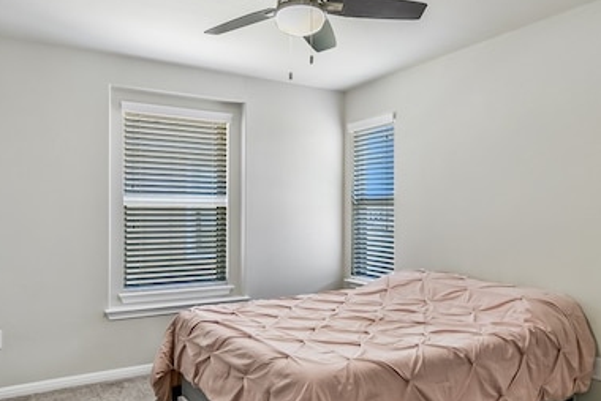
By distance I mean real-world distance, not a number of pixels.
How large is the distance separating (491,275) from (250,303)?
66.1 inches

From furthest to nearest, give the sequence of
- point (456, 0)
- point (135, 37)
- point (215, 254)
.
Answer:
point (215, 254) > point (135, 37) > point (456, 0)

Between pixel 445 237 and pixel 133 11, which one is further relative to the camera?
pixel 445 237

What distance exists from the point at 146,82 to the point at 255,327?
2289 millimetres

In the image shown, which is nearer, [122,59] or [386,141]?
[122,59]

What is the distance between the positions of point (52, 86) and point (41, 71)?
0.37ft

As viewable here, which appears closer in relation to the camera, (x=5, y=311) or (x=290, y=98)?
(x=5, y=311)

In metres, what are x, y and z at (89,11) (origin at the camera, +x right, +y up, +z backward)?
(-1.27, 1.13, -2.81)

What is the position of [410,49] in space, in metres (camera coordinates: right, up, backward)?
(0.82, 1.12, -3.51)

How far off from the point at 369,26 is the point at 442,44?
67 cm

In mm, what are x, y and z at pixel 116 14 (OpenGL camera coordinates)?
(-1128, 1132, -2854)

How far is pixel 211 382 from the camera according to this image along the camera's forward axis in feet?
7.10

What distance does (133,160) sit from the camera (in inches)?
146

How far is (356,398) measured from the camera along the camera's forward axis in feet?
5.49

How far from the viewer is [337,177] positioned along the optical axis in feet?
15.4

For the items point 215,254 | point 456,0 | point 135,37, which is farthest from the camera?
point 215,254

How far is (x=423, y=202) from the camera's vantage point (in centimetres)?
380

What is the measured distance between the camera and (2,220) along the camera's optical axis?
314 centimetres

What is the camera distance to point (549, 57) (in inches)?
116

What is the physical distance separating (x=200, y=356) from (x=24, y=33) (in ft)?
8.11

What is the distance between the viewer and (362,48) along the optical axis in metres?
3.46

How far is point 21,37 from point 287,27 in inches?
84.6

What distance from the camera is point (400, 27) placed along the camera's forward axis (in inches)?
121
